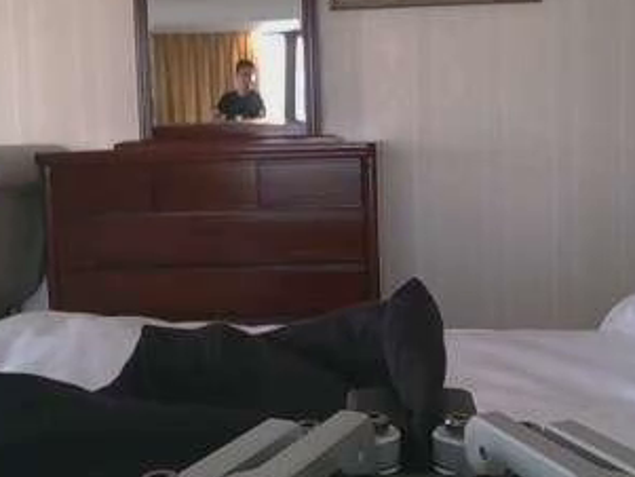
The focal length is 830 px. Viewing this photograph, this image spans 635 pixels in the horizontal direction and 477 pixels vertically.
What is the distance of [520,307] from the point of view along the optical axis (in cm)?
324.5

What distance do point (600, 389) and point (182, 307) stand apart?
206.6 centimetres

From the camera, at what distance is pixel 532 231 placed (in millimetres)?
3202

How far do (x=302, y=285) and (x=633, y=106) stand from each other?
1455 mm

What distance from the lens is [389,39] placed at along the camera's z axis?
3171mm

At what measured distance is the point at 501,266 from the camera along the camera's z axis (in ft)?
10.609

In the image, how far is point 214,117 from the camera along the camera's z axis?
3249mm

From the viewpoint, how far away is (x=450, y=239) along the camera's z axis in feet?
10.647

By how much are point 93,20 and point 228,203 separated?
41.24 inches

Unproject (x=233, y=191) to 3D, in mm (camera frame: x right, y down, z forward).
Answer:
(-282, -163, 2824)

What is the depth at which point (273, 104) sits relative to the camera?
126.57 inches

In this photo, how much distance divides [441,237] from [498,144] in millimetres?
426

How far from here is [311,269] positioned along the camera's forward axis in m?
2.823

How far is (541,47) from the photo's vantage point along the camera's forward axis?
3.108 meters

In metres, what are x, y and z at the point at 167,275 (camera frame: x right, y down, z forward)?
(-0.509, 0.125, 2.876)

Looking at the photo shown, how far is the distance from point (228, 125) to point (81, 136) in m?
0.610

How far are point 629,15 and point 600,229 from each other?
82.5cm

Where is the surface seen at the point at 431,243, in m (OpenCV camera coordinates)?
(0.454, 0.020, 3.256)

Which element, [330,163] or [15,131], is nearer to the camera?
[330,163]

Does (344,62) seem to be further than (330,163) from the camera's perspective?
Yes
